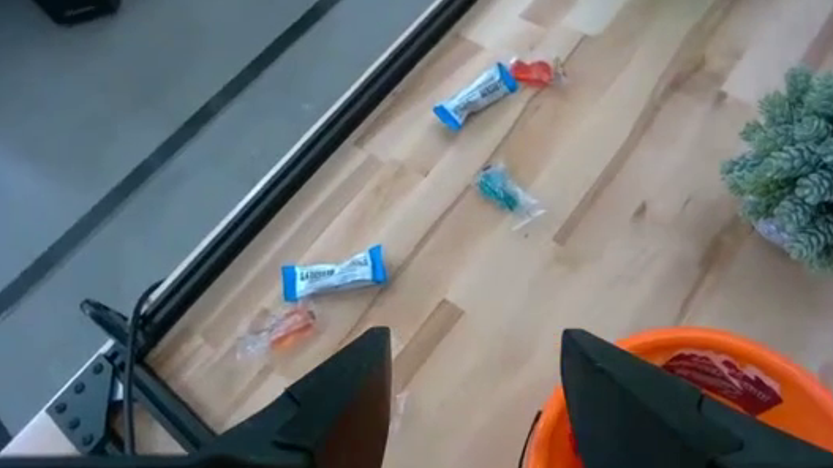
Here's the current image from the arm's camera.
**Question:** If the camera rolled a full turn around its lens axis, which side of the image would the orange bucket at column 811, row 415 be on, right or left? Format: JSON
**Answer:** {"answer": "right"}

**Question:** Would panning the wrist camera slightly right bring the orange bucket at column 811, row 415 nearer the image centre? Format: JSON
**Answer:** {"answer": "yes"}

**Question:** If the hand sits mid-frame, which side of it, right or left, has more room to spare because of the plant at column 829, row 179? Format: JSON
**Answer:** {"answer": "left"}

